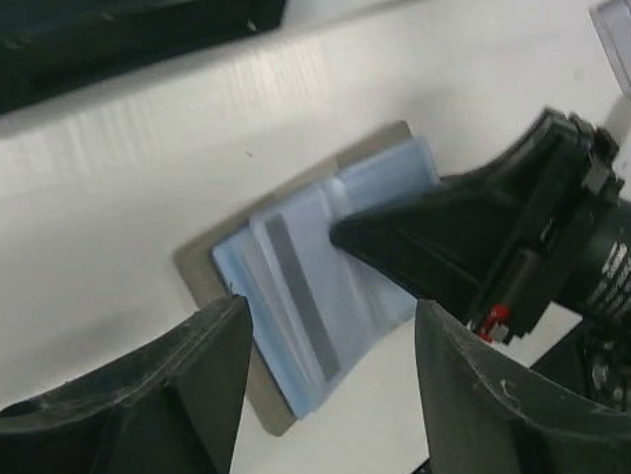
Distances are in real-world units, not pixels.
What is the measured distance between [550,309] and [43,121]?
1.247ft

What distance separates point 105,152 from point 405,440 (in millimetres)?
233

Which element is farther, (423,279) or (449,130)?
(449,130)

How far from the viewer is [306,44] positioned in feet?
0.910

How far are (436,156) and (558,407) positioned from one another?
0.281 metres

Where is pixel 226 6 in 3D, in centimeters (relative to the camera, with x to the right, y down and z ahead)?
(-3.3, -8.5, 20.2)

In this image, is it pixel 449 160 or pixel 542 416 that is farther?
pixel 449 160

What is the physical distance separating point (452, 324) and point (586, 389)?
0.424 m

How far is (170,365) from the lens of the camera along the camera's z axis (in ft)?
0.307

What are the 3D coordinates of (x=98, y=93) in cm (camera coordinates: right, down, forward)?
(-8.4, -5.6, 21.5)

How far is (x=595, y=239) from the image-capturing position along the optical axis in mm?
212

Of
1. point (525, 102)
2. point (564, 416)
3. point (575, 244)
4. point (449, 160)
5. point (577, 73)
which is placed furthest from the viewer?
point (577, 73)

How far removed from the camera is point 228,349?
0.124 meters

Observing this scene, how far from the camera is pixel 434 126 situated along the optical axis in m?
0.338

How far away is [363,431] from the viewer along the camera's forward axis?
0.300 metres

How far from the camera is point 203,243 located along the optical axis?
241 mm

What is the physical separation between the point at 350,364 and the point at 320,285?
0.156 ft

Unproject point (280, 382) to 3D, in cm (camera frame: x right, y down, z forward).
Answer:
(-1.7, 7.0, 26.0)

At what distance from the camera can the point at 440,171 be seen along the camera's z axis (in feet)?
1.122

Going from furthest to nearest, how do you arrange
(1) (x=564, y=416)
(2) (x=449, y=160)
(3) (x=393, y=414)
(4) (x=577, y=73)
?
1. (4) (x=577, y=73)
2. (2) (x=449, y=160)
3. (3) (x=393, y=414)
4. (1) (x=564, y=416)

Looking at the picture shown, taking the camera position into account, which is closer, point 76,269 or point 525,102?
point 76,269

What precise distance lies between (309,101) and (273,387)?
14.5cm

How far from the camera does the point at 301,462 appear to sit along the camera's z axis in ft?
0.896
